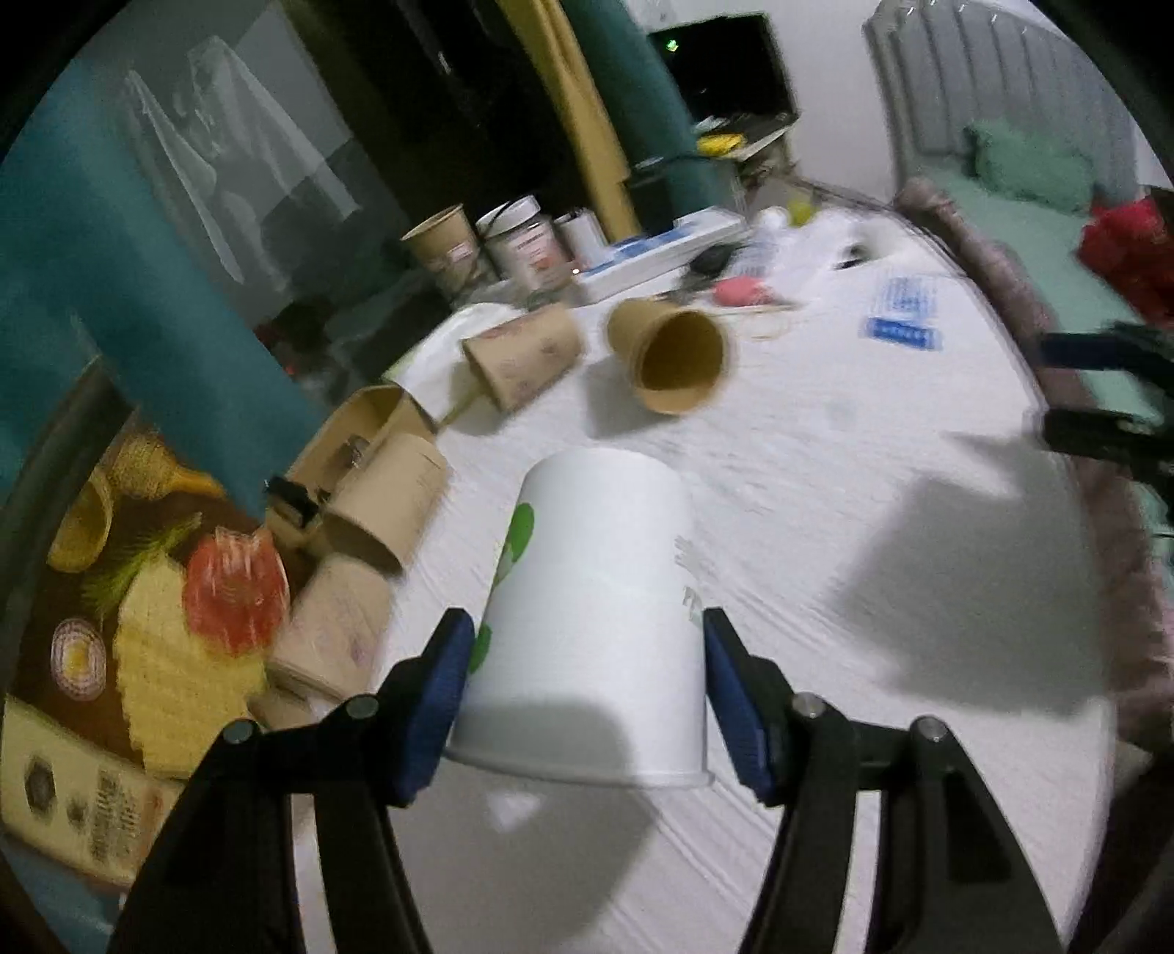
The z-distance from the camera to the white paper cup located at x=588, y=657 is eighty-six millimetres.
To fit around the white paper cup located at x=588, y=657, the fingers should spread fifty-one millimetres.
